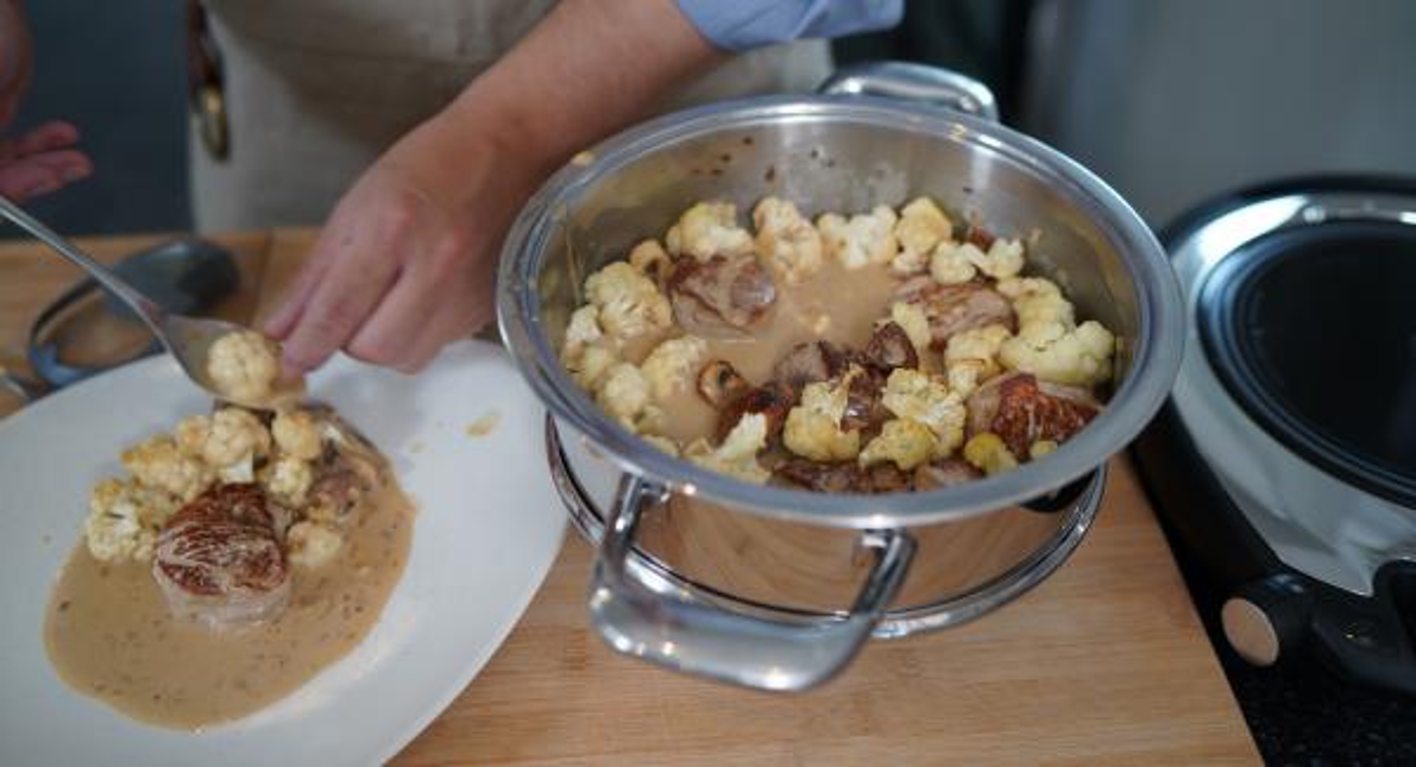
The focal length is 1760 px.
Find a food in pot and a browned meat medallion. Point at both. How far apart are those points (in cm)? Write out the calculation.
Food in pot: at (836, 350), depth ≈ 74.5 cm
Browned meat medallion: at (225, 558), depth ≈ 69.5 cm
Gap in the image plane ≈ 25.9 cm
Depth gap = 74.5 − 69.5 = 5.0 cm
Distance = √(gap in the image plane² + depth gap²) = √(25.9² + 5.0²) = 26.4 cm
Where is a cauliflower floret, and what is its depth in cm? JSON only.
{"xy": [1065, 355], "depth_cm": 72.6}
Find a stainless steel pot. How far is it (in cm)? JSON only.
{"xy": [796, 541], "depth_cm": 61.5}
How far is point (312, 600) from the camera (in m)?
0.713
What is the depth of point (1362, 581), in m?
0.680
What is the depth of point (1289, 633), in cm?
67.4
